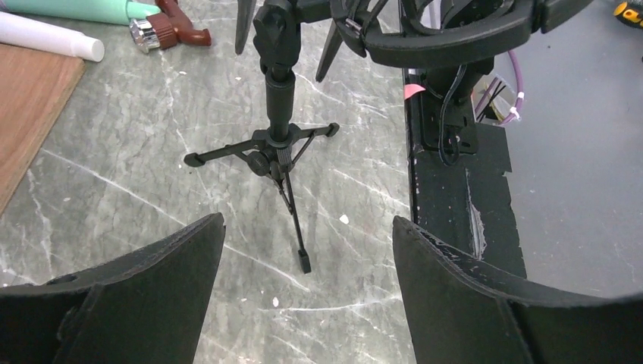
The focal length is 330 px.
[request] From the camera's view, does the brown fitting near 175,30 add to the count of things on the gripper's left side?
[reply] Yes
[request] Which side edge of the frame is the brown fitting near 175,30 farthest from: right or left?
[reply] Right
